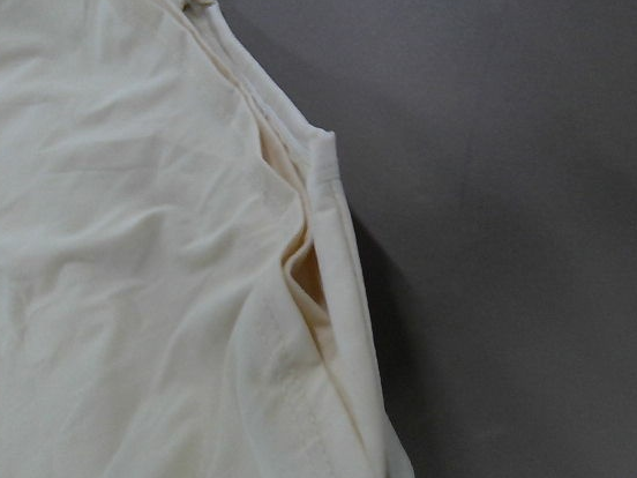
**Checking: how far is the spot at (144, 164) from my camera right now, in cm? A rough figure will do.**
30cm.

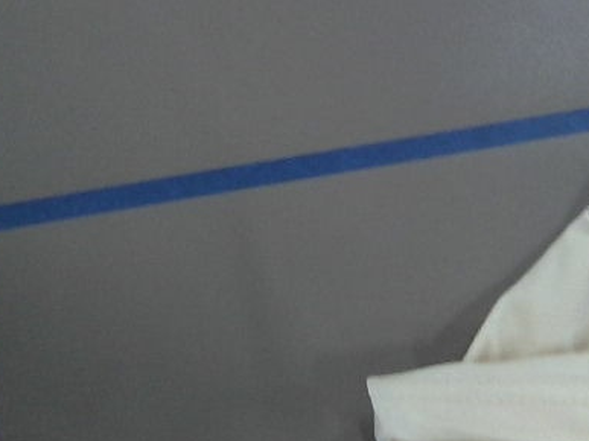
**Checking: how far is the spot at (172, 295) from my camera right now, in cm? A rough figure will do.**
27cm.

